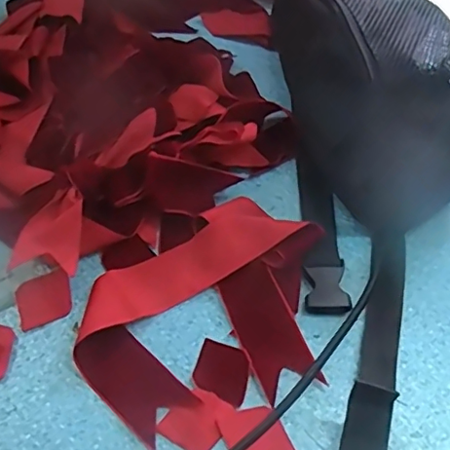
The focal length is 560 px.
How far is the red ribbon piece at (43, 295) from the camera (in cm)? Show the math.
Endpoints: (17, 310), (70, 287)
True size: about 3.7 cm
Apparent size = sqrt((70 - 17)^2 + (310 - 287)^2) = 58 px
Depth = focal length * true size / apparent size = 560 * 3.7 / 58 = 35.7 cm
